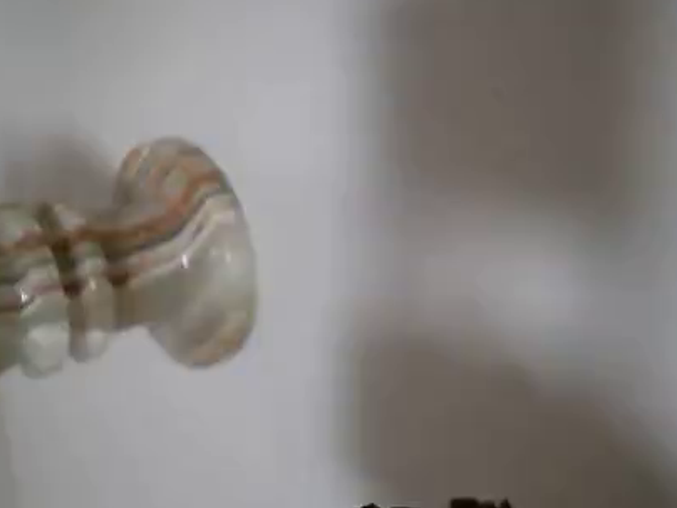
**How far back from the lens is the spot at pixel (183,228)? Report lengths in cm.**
11.4 centimeters.

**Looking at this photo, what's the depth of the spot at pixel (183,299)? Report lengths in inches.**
4.6 inches.

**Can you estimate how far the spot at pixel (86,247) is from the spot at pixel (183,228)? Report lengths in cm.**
1.9 centimeters.

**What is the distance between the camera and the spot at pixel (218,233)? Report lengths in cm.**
11.3 centimeters.

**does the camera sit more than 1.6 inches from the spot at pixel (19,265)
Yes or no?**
Yes.

